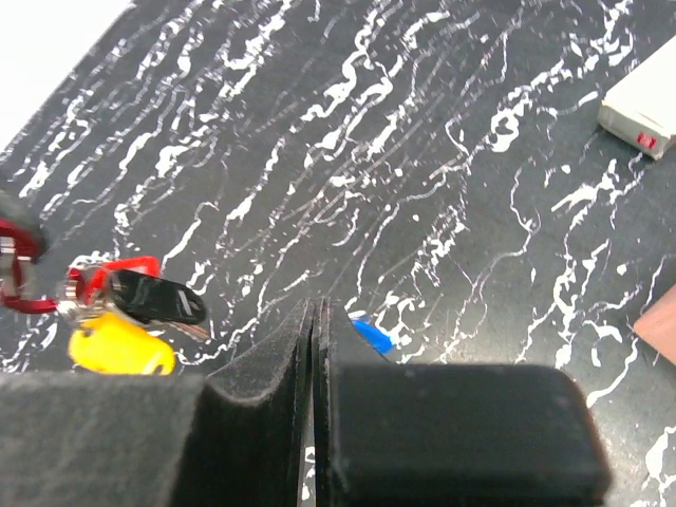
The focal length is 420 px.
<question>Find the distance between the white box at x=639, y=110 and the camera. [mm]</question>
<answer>297 mm.</answer>
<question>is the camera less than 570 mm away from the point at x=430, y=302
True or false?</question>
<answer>True.</answer>
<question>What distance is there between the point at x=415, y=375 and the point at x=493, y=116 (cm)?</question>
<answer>38.3 cm.</answer>
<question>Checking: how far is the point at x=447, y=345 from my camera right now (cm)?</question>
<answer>30.8 cm.</answer>
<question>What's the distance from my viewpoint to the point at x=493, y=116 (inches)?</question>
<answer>14.5 in.</answer>
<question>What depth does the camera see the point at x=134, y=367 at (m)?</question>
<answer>0.156 m.</answer>
